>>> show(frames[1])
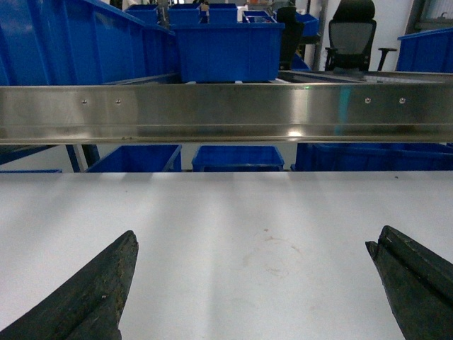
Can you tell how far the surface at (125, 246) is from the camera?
8.9cm
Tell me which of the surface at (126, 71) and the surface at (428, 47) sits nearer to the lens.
The surface at (126, 71)
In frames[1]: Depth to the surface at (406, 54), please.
124.8cm
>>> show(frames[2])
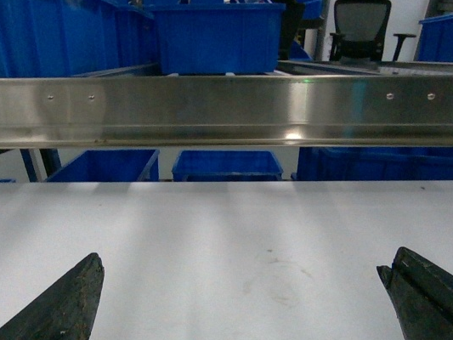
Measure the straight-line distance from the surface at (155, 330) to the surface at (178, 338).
2.4cm
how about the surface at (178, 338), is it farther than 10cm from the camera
Yep
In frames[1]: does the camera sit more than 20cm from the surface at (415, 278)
Nope
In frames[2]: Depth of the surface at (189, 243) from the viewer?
43.8cm
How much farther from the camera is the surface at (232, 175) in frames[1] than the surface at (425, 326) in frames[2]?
47.5cm
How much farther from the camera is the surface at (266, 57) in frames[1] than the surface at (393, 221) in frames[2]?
43.7cm
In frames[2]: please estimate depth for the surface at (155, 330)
31.8cm
